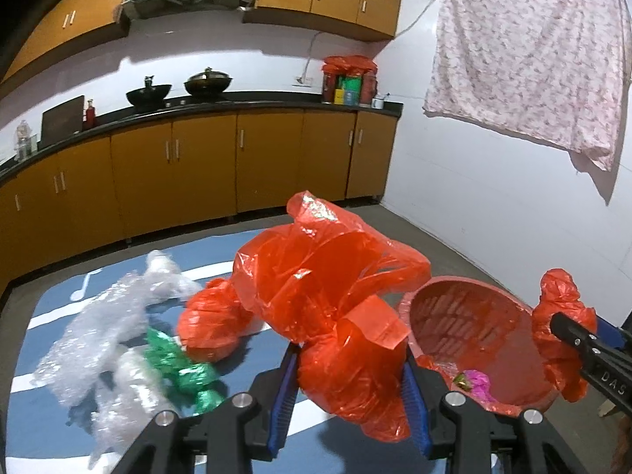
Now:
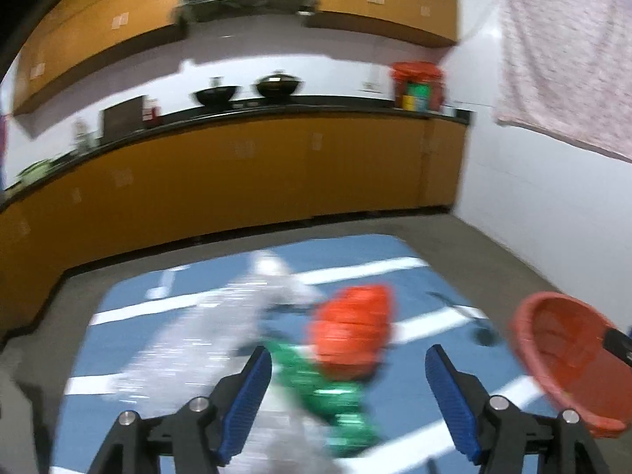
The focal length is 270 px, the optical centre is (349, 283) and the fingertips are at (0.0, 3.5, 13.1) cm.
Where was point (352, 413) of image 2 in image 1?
[206, 391]
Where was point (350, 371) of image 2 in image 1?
[204, 353]
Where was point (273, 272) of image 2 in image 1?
[160, 269]
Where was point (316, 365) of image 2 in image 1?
[182, 349]
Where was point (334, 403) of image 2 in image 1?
[192, 383]
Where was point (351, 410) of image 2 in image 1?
[207, 388]
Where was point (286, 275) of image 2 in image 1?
[172, 272]
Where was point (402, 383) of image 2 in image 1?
[260, 366]
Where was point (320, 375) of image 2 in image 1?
[181, 357]
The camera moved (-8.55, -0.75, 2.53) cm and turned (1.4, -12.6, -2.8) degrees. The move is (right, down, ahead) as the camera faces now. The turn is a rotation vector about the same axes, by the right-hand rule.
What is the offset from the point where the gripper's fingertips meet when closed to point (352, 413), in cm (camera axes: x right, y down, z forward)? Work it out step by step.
Match in image 1: (206, 391)
Lens distortion: too large to triangulate
Estimated depth ~ 19.3 cm
Right of the camera ~ 0.2 cm
Down from the camera ~ 10.1 cm
Offset = (right, down, depth) - fingertips = (0.2, 10.1, 19.3) - (0.0, 3.5, 13.1) = (0.2, 6.6, 6.2) cm
Between the fingers? no
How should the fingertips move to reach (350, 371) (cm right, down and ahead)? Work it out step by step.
Match in image 1: (204, 353)
Lens distortion: too large to triangulate
Estimated depth ~ 21.3 cm
Right of the camera ~ 0.1 cm
Down from the camera ~ 7.2 cm
Offset = (right, down, depth) - fingertips = (0.1, 7.2, 21.3) - (0.0, 3.5, 13.1) = (0.1, 3.7, 8.2) cm
Between the fingers? no
